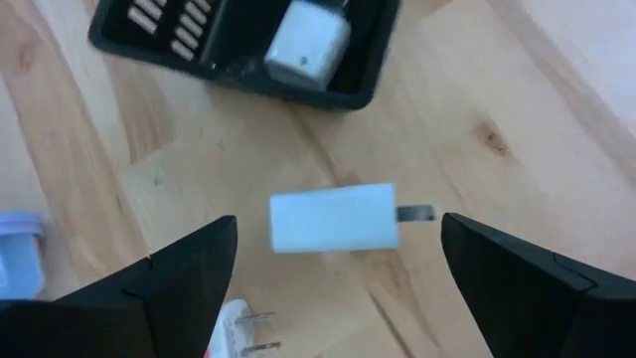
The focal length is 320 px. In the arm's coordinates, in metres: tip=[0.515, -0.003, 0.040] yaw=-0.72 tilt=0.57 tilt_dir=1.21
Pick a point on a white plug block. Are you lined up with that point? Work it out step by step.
White plug block: pixel (333, 216)
Spot straight below the gripper: (349, 231)
Gap right in the picture ≈ -0.006 m
Gap up in the picture ≈ 0.005 m
Picture right, in the arm's axes = (cos(yaw), sin(yaw)) = (cos(-0.72), sin(-0.72)) = (0.752, -0.659)
Picture up, in the arm's axes = (-sin(yaw), cos(yaw)) = (0.659, 0.752)
Move = gap right × picture right + gap up × picture up = -0.006 × (0.752, -0.659) + 0.005 × (0.659, 0.752) = (-0.001, 0.008) m
Goal = tip + move = (0.515, -0.003) + (-0.001, 0.008) = (0.514, 0.005) m
Distance to move = √((-0.001)² + 0.008²) = 0.008 m
Lined up (within 0.02 m)? 0.008 < 0.02, so yes
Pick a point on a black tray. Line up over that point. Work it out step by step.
Black tray: pixel (178, 36)
Spot straight below the gripper: (349, 231)
Gap right in the picture ≈ -0.082 m
Gap up in the picture ≈ 0.092 m
Picture right, in the arm's axes = (cos(yaw), sin(yaw)) = (cos(-0.72), sin(-0.72)) = (0.752, -0.659)
Picture up, in the arm's axes = (-sin(yaw), cos(yaw)) = (0.659, 0.752)
Move = gap right × picture right + gap up × picture up = -0.082 × (0.752, -0.659) + 0.092 × (0.659, 0.752) = (-0.001, 0.123) m
Goal = tip + move = (0.515, -0.003) + (-0.001, 0.123) = (0.514, 0.120) m
Distance to move = √((-0.001)² + 0.123²) = 0.123 m
Lined up before the move (within 0.02 m)? 0.123 ≥ 0.02, so no
